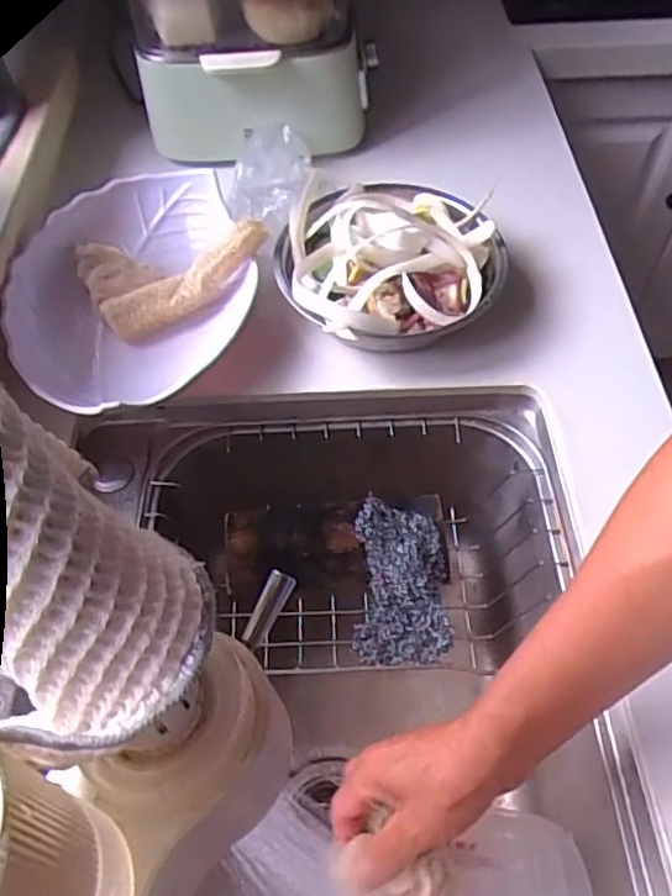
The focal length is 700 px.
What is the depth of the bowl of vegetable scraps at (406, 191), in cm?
63.6
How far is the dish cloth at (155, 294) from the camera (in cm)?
65.0
